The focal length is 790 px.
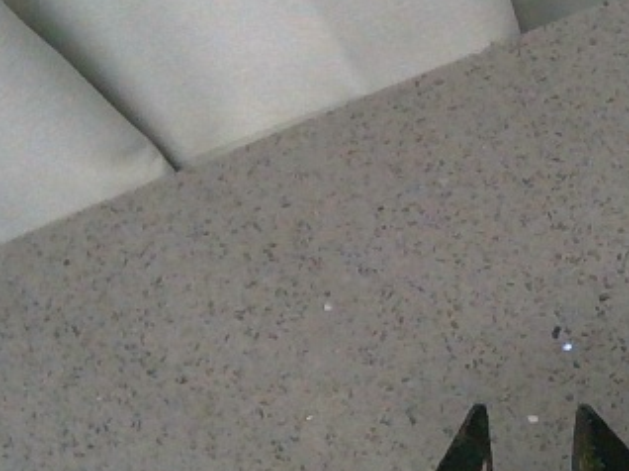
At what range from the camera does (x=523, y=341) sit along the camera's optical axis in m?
0.254

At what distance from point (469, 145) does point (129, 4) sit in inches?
5.53

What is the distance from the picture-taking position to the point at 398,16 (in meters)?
0.308

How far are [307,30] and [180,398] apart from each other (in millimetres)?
148

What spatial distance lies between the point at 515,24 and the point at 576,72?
0.047m

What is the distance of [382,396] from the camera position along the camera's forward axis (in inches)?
10.52

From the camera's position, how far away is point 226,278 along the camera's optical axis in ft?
1.059

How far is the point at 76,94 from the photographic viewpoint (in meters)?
0.336

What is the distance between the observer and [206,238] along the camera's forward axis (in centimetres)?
33.7

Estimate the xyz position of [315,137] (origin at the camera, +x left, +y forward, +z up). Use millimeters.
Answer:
(-1, 339, 41)

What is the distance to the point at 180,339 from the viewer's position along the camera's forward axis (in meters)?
0.317

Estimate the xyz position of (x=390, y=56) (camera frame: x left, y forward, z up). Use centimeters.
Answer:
(-3.1, 32.3, 7.3)

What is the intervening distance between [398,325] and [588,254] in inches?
2.79

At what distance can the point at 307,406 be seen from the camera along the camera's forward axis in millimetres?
278

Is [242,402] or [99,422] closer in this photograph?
[242,402]

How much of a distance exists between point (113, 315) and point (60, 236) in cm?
6.0

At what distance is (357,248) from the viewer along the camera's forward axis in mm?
302

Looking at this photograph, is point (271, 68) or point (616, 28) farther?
point (271, 68)

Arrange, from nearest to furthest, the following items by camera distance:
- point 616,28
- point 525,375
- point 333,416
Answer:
point 525,375
point 333,416
point 616,28

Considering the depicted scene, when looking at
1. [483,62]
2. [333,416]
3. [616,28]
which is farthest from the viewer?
[483,62]

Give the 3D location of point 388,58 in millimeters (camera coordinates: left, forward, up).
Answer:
(-31, 323, 72)

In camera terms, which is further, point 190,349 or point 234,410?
point 190,349

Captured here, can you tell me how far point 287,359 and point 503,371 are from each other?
0.081 meters
